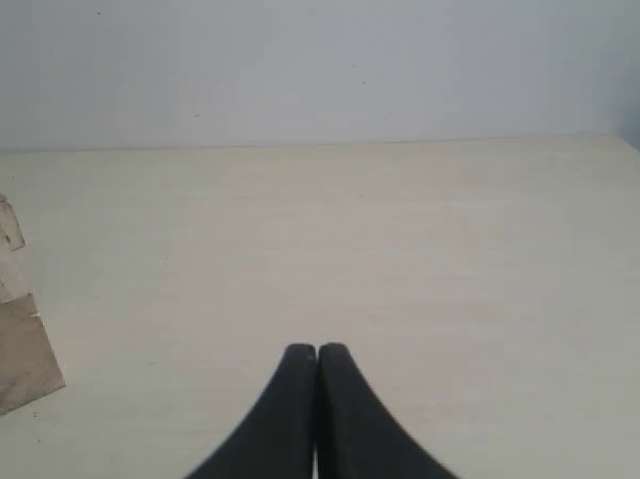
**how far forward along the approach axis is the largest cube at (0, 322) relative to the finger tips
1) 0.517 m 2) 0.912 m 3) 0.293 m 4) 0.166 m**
4

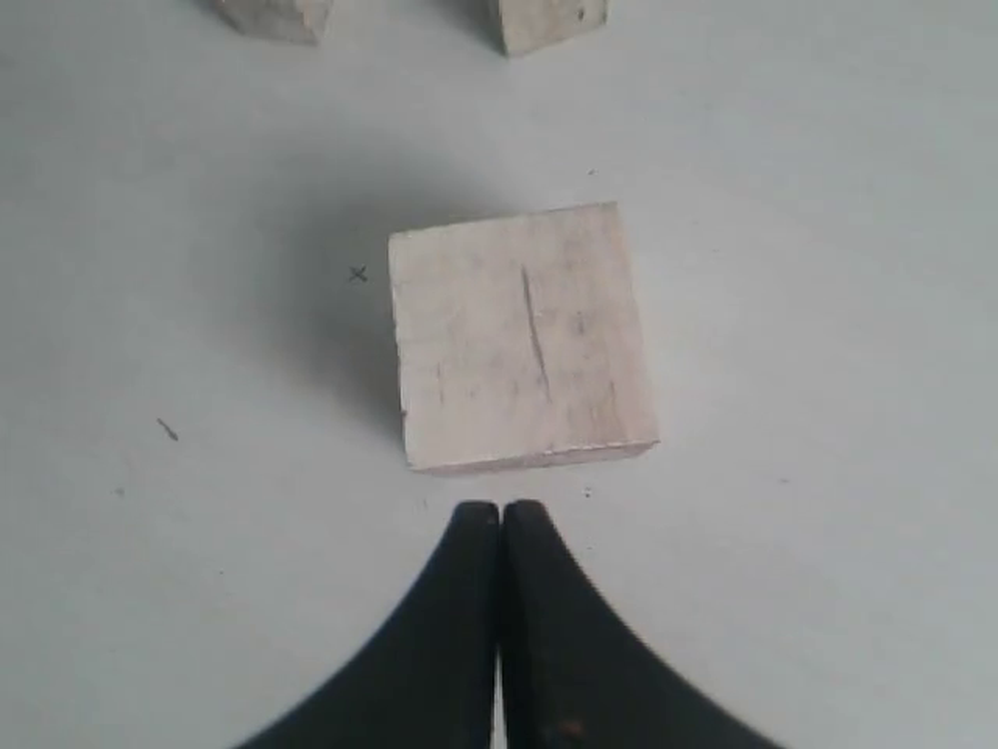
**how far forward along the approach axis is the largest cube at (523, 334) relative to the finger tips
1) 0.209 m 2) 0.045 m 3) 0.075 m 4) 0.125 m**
4

